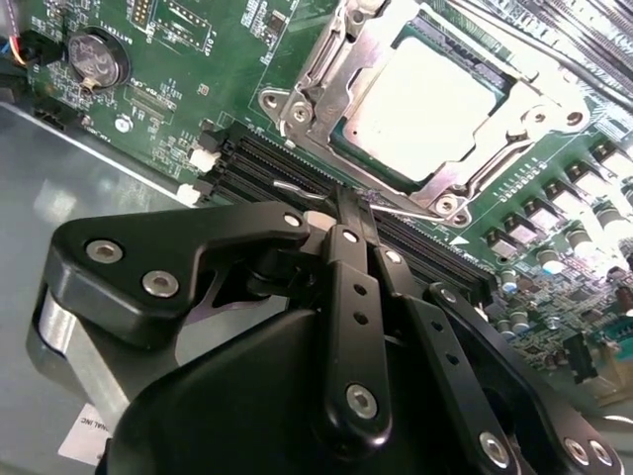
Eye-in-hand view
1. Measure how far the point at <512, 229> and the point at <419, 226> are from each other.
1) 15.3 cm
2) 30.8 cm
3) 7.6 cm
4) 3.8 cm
4
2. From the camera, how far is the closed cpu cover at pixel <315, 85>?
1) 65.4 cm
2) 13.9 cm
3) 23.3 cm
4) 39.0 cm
2
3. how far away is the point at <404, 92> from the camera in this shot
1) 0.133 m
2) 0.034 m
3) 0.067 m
1
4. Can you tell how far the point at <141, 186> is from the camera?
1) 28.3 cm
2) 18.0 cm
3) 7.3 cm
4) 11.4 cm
2
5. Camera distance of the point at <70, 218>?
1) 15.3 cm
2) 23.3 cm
1
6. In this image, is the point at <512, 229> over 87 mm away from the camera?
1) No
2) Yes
2
